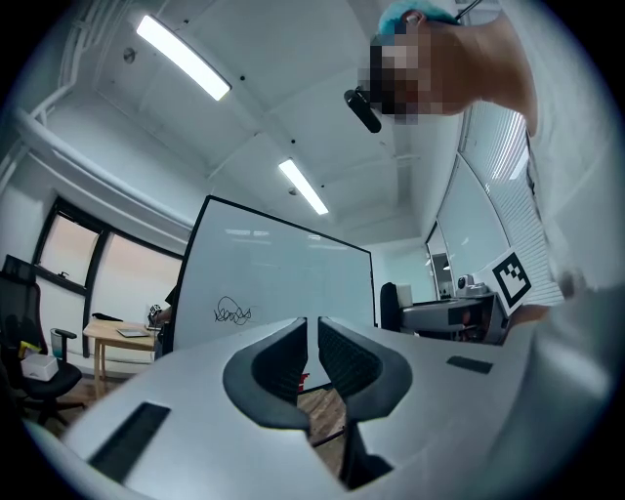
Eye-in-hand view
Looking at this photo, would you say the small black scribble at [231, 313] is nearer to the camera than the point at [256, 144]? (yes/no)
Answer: Yes.
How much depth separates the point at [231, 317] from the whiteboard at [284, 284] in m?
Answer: 0.18m.
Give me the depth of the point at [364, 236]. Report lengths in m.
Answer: 3.36m.
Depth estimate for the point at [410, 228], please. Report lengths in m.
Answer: 2.82m.
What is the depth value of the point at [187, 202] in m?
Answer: 1.73m.
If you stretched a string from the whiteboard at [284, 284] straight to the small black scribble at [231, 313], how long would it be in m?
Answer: 0.27m.
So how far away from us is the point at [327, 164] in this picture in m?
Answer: 2.26m.
